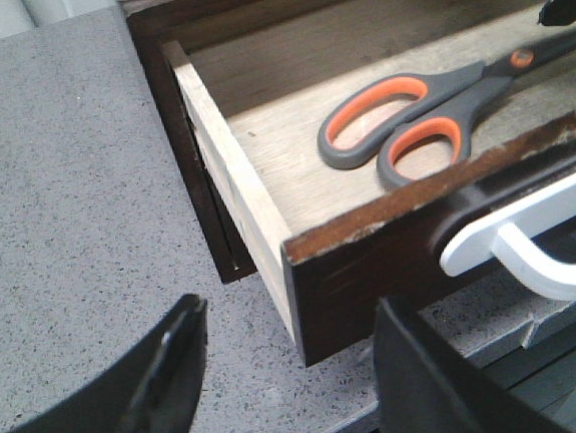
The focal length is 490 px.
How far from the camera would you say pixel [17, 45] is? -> 62.1 cm
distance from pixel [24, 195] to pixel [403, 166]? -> 35.0 cm
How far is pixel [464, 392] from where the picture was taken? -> 7.7 cm
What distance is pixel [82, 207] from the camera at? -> 42.7 cm
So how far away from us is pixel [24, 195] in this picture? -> 44.4 cm
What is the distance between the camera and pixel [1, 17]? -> 62.0 cm
